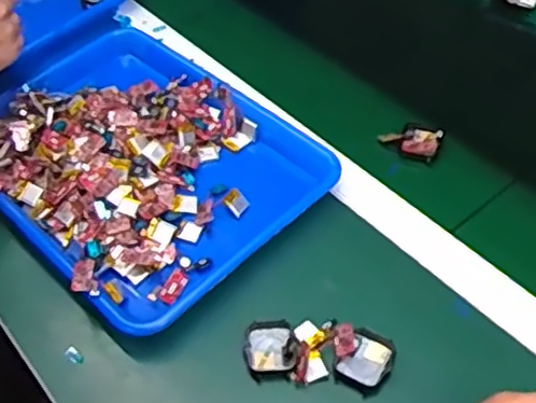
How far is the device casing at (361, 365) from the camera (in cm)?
52.9
